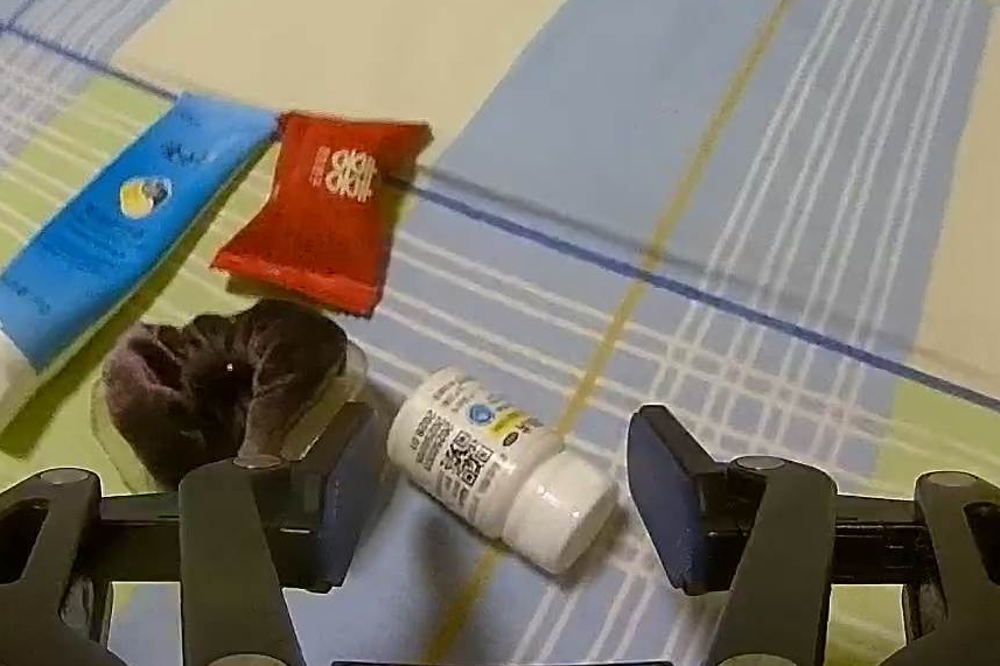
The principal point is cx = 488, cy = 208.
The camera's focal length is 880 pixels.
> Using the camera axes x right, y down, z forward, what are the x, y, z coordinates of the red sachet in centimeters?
(-4.9, 0.7, 23.4)
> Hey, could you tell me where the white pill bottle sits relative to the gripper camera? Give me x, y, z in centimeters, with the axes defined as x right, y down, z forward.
(-0.1, 5.1, 17.5)
